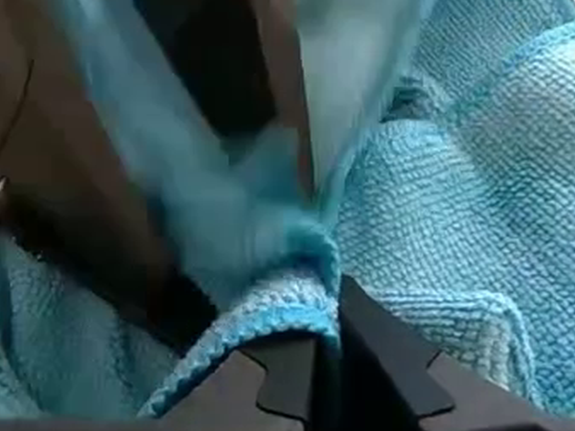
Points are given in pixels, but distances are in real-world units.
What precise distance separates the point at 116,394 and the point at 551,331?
0.294ft

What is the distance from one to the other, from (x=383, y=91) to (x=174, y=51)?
53mm

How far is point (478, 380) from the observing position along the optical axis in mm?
66

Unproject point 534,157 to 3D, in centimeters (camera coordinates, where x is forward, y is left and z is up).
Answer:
(13.5, -6.0, 1.4)

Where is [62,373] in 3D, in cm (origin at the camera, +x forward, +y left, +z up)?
(11.3, 4.7, -3.3)

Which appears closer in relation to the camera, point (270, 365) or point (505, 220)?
point (270, 365)

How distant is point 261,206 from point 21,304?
0.057m

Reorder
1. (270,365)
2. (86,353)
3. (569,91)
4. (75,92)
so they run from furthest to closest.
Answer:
1. (569,91)
2. (86,353)
3. (75,92)
4. (270,365)

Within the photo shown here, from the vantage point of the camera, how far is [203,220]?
0.115 meters

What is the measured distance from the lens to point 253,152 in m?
0.124

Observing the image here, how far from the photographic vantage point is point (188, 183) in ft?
0.394

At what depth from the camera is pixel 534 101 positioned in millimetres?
139

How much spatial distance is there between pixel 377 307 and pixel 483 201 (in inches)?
2.27

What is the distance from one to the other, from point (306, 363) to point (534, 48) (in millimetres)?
118

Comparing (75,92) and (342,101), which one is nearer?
(75,92)

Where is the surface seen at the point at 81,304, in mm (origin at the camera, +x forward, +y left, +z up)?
(119, 45, -19)

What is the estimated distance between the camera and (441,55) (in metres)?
0.155

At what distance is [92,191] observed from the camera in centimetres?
9.7

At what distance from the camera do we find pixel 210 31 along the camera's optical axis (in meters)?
0.124

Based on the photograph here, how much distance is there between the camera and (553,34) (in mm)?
148

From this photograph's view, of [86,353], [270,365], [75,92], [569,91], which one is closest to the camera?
[270,365]

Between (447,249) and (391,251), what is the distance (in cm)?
1.3

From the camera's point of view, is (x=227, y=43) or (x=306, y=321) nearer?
(x=306, y=321)
